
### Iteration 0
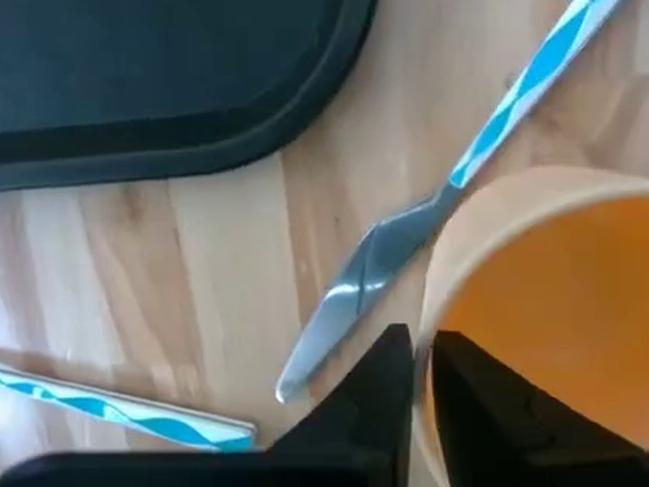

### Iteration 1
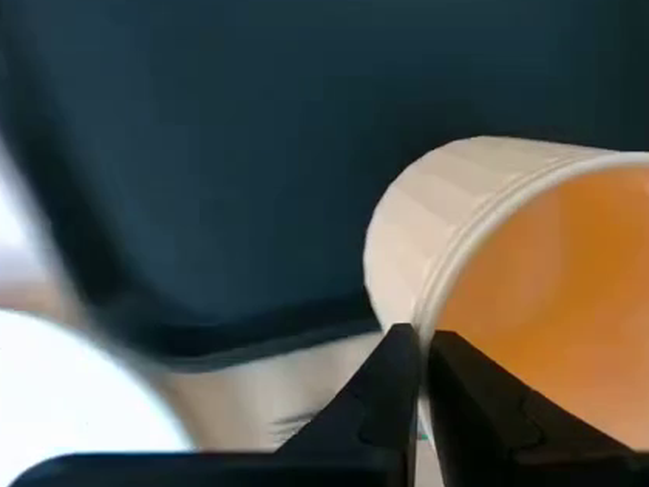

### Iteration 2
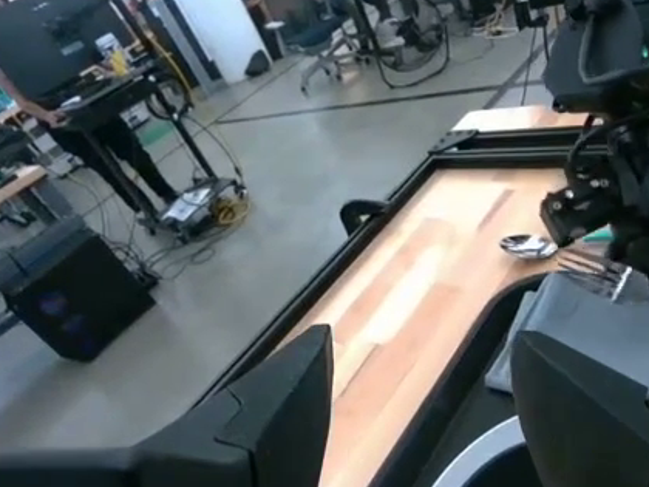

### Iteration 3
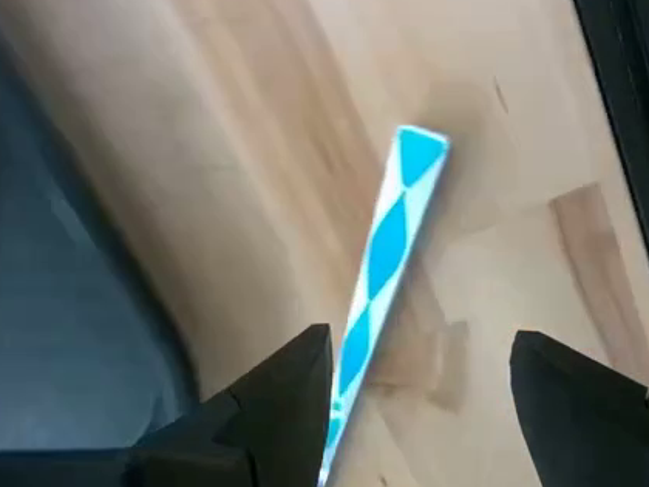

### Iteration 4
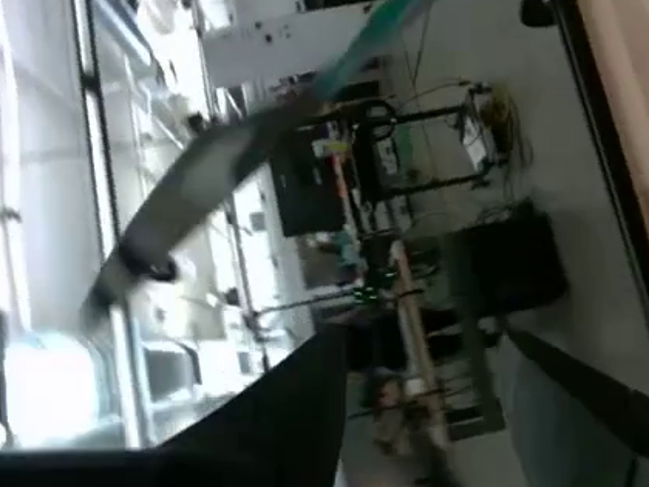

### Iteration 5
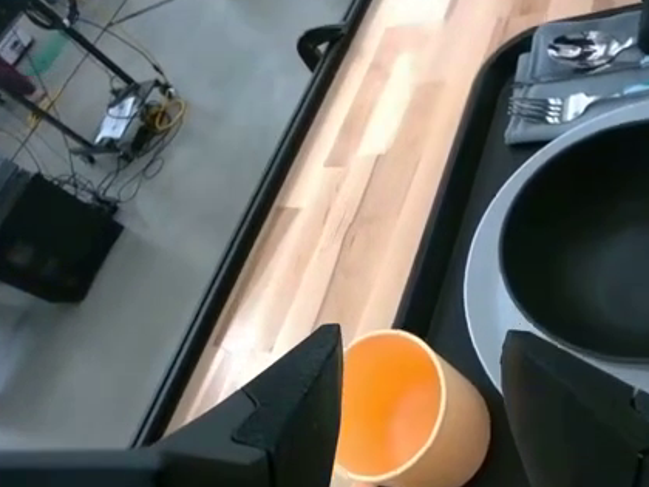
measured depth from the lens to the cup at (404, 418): 342 millimeters
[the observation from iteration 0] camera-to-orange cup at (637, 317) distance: 144 millimeters
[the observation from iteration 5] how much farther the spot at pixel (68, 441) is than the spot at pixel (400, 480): 2131 millimeters
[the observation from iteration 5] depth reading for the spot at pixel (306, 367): 83 millimeters
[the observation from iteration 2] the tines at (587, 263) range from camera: 452 millimeters
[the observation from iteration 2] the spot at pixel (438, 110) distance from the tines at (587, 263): 3433 millimeters
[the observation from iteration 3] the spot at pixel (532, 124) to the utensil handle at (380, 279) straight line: 62 millimeters
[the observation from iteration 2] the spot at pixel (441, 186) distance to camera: 724 millimeters
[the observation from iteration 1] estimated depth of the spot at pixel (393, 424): 63 millimeters
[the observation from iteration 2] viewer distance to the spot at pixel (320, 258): 2781 millimeters
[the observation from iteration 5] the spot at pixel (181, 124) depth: 3459 millimeters
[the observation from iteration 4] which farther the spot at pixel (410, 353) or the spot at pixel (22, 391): The spot at pixel (410, 353)
